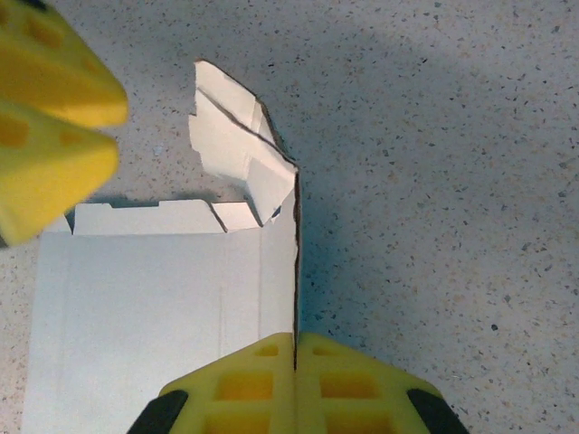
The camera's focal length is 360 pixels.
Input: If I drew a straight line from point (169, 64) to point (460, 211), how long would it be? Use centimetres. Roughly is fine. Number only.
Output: 24
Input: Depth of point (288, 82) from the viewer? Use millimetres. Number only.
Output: 250
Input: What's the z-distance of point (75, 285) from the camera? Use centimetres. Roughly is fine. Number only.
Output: 27
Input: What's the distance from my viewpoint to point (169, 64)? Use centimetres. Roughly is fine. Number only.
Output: 28
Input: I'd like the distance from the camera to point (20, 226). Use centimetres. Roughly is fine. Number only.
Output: 10
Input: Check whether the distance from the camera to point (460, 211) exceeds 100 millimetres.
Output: Yes.
